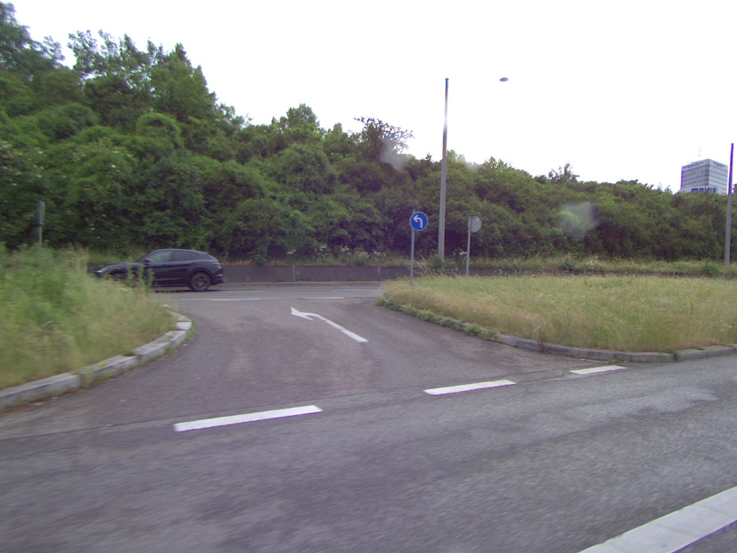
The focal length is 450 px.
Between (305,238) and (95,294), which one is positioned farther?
(305,238)

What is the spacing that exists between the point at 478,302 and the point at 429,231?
710 inches

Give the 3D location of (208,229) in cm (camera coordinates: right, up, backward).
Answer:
(-792, 223, -2248)

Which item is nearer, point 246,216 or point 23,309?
point 23,309

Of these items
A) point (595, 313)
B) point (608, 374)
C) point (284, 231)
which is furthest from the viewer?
point (284, 231)

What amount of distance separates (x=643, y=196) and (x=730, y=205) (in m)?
13.0

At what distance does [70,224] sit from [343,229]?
42.3ft

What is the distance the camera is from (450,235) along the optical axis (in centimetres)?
3014

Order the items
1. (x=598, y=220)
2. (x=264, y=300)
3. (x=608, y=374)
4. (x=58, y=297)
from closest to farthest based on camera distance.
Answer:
1. (x=608, y=374)
2. (x=58, y=297)
3. (x=264, y=300)
4. (x=598, y=220)

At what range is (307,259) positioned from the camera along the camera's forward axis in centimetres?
2446

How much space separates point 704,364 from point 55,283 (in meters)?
11.5

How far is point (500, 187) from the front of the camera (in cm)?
3545

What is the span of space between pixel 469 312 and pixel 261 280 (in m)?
13.0

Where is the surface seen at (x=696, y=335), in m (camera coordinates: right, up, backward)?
(7.09, -1.23, -9.89)

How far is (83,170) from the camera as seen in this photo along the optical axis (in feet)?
67.2

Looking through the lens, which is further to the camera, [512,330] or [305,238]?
[305,238]

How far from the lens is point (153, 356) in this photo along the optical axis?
6986 millimetres

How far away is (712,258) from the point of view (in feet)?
135

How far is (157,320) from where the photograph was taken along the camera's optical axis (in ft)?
27.9

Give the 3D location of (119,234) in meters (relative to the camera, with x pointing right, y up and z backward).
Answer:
(-11.59, 1.87, -21.12)

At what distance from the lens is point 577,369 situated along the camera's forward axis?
24.2 feet

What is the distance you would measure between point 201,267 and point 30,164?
928 cm

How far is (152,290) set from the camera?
31.7 ft
